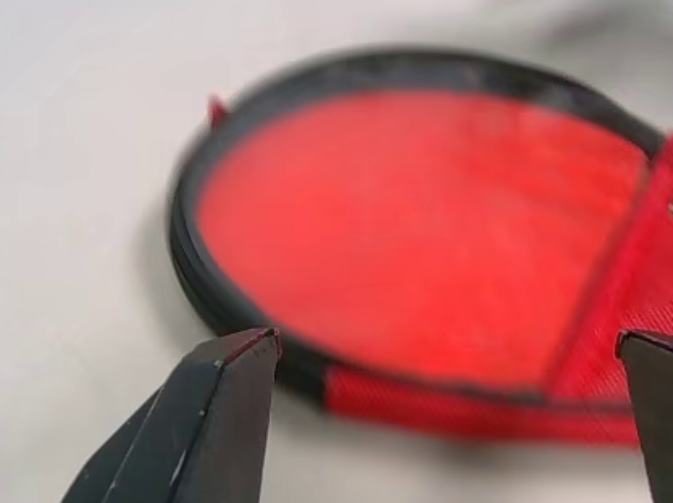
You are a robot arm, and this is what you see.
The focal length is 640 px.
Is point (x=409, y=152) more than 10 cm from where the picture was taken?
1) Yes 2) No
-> 1
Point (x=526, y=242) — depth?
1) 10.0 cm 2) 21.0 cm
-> 2
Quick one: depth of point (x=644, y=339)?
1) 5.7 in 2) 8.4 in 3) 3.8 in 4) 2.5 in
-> 3
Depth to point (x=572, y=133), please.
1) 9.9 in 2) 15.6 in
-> 1
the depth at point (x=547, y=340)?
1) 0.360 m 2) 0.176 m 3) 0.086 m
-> 2
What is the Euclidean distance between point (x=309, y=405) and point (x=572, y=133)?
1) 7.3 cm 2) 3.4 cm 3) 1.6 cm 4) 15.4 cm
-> 4
